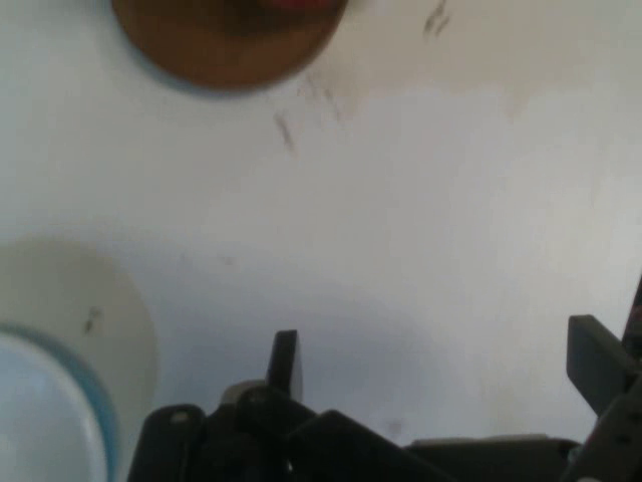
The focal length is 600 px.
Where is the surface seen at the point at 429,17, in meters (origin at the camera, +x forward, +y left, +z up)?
(0.364, -0.064, 0.133)

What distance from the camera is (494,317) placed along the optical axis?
0.35 meters

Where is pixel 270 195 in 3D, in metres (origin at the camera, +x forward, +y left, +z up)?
(0.368, 0.031, 0.027)

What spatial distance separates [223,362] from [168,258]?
7.2cm

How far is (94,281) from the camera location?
1.240 feet

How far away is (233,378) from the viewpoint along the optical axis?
0.36m

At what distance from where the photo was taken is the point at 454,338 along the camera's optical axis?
13.91 inches

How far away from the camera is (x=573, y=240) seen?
35.0cm

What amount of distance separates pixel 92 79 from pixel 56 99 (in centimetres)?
2.7

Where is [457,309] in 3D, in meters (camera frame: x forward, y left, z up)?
(0.354, -0.079, -0.041)

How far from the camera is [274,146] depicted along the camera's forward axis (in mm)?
369

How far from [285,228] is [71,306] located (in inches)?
5.64

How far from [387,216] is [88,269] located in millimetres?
187

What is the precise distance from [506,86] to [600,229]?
9.8 centimetres

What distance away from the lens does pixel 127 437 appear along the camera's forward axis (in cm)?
37.2

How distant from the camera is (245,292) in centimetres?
36.7

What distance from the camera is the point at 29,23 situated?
393 millimetres

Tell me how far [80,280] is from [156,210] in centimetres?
6.5
